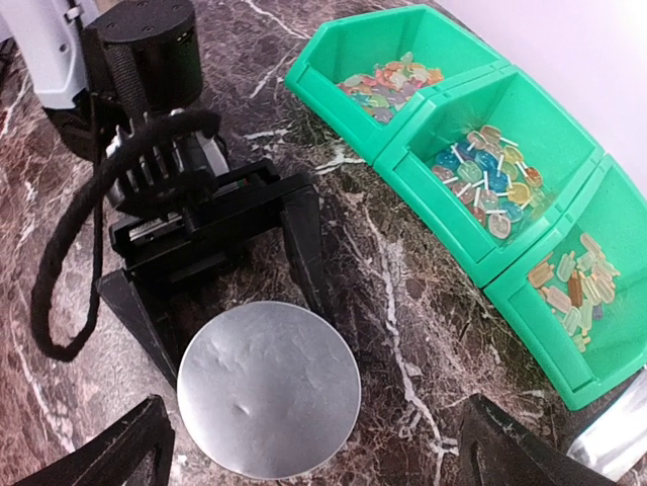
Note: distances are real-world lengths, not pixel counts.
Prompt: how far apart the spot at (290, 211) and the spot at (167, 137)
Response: approximately 8.8 cm

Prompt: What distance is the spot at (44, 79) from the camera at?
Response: approximately 16.6 cm

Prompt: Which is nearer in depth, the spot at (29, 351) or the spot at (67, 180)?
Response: the spot at (29, 351)

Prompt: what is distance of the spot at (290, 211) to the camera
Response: approximately 17.6 cm

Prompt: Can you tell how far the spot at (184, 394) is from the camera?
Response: approximately 13.6 cm

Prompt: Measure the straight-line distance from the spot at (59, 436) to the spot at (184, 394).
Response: approximately 14.2 cm

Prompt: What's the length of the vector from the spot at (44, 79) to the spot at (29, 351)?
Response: approximately 19.6 cm

